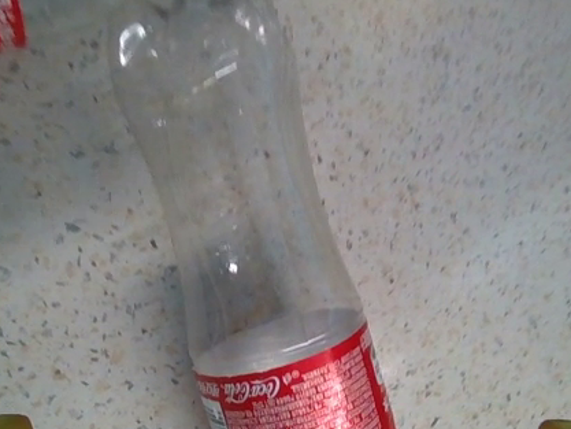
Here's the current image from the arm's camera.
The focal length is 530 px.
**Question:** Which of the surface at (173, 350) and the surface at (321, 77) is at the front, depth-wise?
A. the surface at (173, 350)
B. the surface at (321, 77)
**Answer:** A.

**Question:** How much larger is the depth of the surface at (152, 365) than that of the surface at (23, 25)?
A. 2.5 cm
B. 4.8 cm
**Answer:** B.

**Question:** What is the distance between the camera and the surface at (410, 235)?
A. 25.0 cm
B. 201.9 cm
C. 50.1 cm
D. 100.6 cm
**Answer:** A.

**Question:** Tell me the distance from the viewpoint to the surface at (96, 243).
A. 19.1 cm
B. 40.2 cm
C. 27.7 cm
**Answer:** A.

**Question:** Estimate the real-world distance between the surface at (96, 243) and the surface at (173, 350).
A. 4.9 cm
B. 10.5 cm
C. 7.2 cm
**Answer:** A.

